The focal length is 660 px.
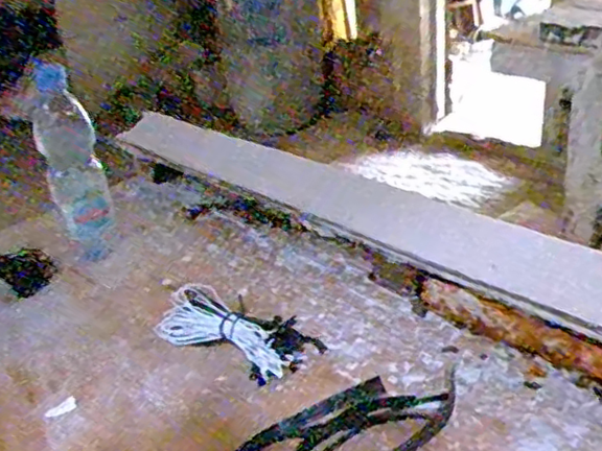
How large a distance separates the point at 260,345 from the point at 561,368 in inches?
10.52

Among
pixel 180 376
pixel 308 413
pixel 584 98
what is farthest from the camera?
pixel 584 98

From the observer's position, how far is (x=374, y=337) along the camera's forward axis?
0.654 metres

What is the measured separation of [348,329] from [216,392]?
0.489ft

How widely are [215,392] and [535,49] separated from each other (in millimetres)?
1202

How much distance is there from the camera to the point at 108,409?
1.949ft

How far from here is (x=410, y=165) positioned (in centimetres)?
291.7

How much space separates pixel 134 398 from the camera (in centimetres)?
60.1

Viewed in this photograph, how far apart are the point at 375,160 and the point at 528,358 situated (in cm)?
231.5

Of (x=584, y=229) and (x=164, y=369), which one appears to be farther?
(x=584, y=229)

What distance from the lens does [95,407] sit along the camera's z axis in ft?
1.957

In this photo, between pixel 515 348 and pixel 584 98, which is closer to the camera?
pixel 515 348

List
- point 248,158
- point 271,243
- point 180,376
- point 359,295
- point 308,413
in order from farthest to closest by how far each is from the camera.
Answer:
point 248,158
point 271,243
point 359,295
point 180,376
point 308,413

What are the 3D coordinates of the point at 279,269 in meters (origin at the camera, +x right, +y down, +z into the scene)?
(-0.025, 0.052, 0.774)

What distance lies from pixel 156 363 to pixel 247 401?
97 millimetres

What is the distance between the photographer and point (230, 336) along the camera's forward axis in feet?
2.036

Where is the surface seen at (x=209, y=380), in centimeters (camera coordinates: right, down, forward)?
(-8.4, 14.2, 60.7)

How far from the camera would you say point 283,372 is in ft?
1.979

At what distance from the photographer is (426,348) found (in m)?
0.640

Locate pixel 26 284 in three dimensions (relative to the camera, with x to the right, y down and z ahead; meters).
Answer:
(-0.317, 0.068, 0.757)

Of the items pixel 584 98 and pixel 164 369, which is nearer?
pixel 164 369

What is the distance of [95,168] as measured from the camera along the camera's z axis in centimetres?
78.3

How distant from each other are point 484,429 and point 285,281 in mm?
288
